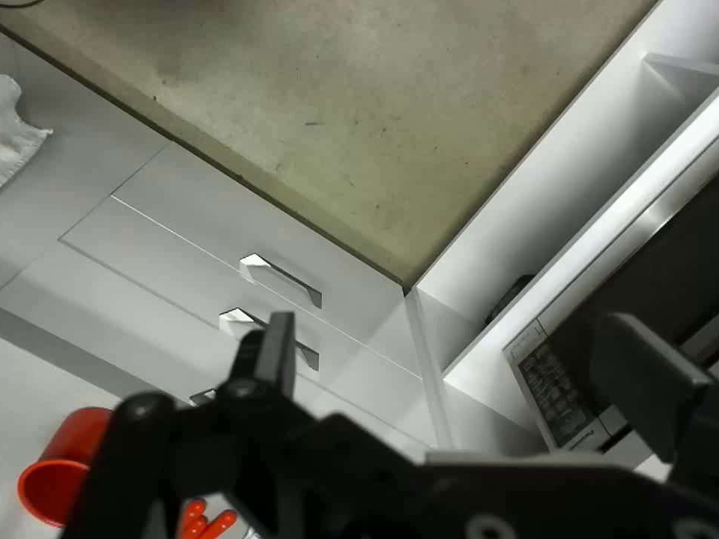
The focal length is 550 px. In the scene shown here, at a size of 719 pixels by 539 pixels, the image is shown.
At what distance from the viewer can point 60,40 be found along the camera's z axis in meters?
1.109

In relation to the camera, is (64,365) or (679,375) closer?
(679,375)

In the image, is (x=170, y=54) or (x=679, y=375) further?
(x=170, y=54)

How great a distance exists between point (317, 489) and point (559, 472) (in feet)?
0.138

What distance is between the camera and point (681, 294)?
727 mm

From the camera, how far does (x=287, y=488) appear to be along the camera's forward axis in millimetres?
95

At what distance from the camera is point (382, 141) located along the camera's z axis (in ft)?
4.040

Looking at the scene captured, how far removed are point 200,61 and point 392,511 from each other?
3.982 feet

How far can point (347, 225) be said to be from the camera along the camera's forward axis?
132.0 centimetres

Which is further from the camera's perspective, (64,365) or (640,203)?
(640,203)

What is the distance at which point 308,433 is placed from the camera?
0.095 m

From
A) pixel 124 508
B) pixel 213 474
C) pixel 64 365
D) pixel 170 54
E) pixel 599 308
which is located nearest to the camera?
pixel 124 508

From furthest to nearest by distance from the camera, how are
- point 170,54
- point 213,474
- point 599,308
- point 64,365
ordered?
1. point 170,54
2. point 599,308
3. point 64,365
4. point 213,474

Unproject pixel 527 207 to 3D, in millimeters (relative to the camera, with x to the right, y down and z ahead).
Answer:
(364, -135, 1209)

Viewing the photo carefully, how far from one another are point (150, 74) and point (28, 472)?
89.9 cm

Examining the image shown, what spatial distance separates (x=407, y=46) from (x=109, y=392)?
35.72 inches

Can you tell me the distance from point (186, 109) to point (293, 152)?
0.249m

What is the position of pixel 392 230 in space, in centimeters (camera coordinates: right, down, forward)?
(8.0, -9.5, 133.0)

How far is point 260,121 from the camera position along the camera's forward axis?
47.65 inches

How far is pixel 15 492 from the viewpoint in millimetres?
612

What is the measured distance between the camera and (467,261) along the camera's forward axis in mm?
1261

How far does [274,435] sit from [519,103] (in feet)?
4.034

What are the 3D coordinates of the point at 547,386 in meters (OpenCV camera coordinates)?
(0.283, 0.178, 0.843)
